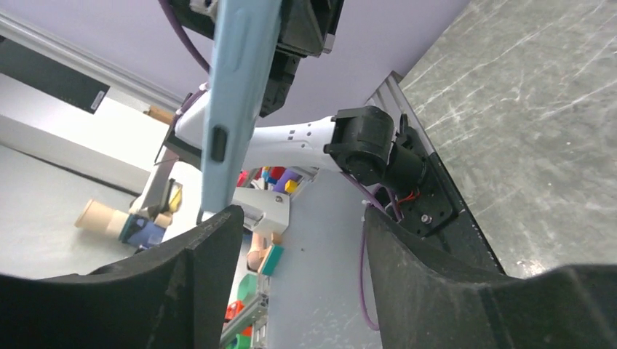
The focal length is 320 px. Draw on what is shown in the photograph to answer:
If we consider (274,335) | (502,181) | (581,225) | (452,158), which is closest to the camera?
(581,225)

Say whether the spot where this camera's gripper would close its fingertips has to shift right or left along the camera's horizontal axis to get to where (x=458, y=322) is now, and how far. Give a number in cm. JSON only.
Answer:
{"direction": "right", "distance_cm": 3.1}

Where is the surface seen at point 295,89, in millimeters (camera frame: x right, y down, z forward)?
(-40, -182, 685)

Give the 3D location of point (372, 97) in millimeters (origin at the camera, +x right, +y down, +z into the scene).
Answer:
(129, -169, 704)

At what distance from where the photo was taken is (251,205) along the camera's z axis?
2.587 ft

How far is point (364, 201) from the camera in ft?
1.81

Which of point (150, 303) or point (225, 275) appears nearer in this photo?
point (150, 303)

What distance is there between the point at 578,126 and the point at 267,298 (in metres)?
0.66

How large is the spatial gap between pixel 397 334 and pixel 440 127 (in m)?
0.43

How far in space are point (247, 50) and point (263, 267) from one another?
0.75 m

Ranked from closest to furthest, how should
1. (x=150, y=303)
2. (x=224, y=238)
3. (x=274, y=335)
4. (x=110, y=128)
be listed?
(x=150, y=303)
(x=224, y=238)
(x=274, y=335)
(x=110, y=128)

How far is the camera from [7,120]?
2.62 meters

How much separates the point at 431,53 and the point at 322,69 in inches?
8.42

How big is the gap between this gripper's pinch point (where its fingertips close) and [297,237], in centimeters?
60.0

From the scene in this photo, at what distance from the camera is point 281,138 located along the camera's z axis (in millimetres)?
443

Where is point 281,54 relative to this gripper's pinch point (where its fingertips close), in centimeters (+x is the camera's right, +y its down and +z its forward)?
(-2.4, -12.6, 13.7)

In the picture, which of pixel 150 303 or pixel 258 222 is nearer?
pixel 150 303

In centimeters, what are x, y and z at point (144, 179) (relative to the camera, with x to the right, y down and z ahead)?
(-163.6, 6.7, 302.6)

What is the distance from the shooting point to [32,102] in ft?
9.25

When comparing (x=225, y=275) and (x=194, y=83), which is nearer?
(x=225, y=275)

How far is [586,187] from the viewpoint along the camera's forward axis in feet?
0.91

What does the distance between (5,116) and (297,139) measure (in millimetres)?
3382

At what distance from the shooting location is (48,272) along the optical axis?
90.52 inches

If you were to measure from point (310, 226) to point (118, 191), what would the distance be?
116.00 inches

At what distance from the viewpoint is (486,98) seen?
1.375 ft

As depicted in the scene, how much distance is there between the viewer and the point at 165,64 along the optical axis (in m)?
0.63

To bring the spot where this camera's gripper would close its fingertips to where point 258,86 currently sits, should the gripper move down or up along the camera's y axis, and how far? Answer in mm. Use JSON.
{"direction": "up", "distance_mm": 44}
